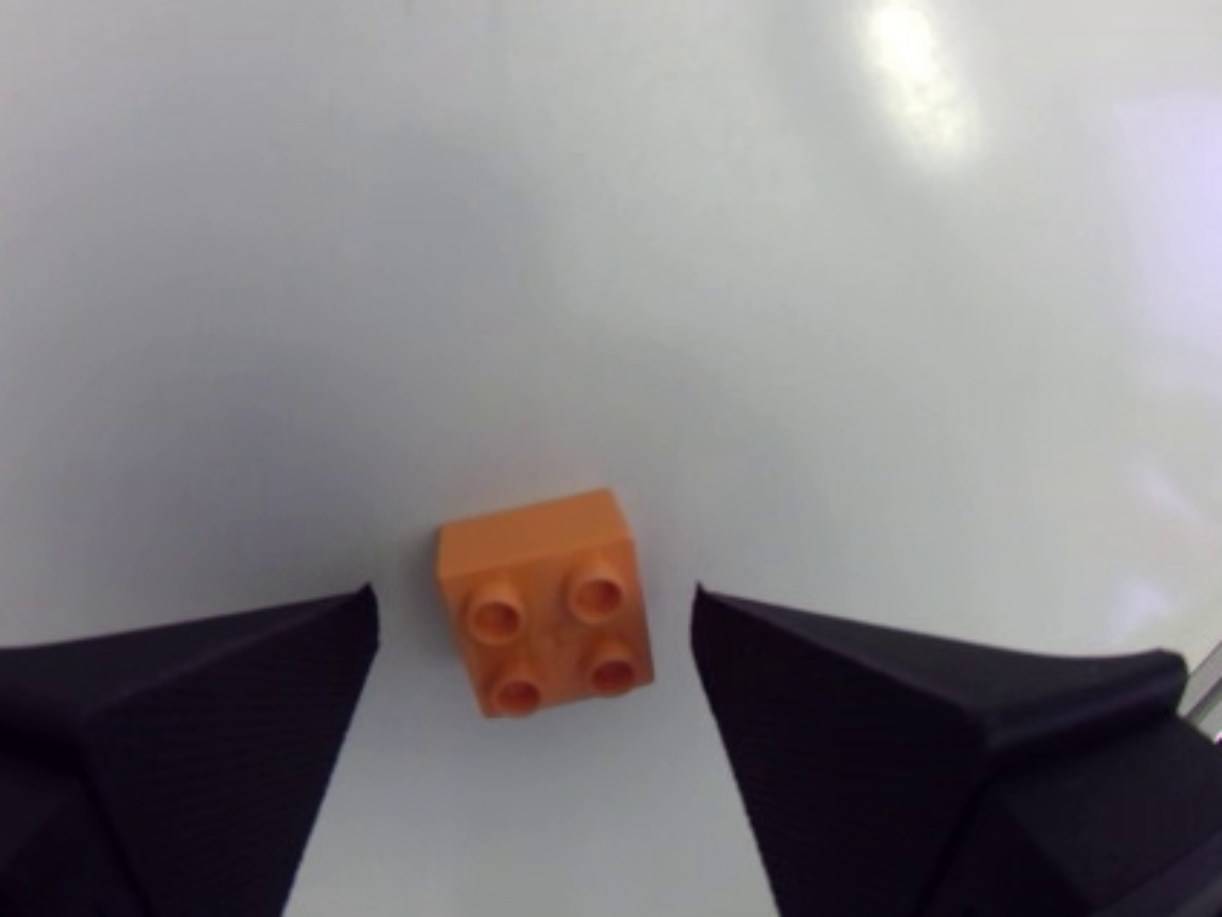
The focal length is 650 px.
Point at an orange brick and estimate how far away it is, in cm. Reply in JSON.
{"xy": [546, 601], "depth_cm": 10.2}
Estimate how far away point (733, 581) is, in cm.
12.5
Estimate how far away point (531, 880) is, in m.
0.152
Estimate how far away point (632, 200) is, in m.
0.102
